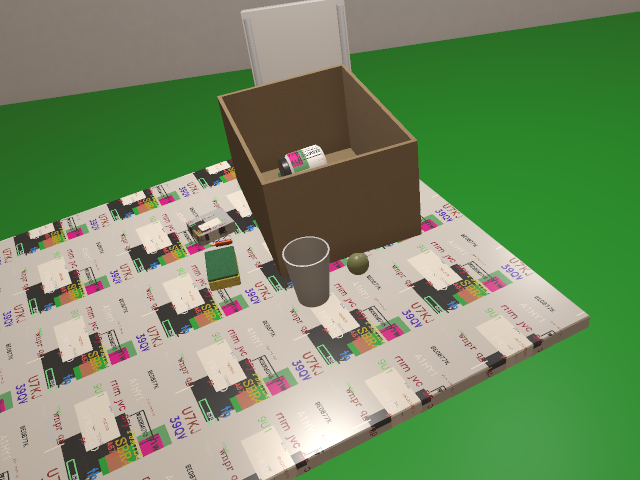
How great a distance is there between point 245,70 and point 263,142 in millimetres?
2933

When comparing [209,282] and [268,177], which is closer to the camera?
[209,282]

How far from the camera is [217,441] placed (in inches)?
41.86

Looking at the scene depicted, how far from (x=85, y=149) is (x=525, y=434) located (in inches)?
111.36

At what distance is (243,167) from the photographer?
4.682 ft

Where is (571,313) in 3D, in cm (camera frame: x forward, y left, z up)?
(118.1, -43.2, -12.6)

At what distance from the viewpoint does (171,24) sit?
4205 millimetres

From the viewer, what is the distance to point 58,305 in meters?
1.368

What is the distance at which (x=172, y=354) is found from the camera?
1222 mm

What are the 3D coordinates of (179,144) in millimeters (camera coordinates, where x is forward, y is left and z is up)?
(3734, 763, 519)

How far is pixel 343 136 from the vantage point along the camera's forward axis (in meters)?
1.676

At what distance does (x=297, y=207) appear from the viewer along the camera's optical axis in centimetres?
126.6

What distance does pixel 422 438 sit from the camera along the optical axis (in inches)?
82.04

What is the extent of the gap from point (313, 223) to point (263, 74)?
1786 millimetres

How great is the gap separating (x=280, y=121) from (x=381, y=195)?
40.2 centimetres

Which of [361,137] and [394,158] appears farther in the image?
[361,137]

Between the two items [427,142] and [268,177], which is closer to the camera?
[268,177]
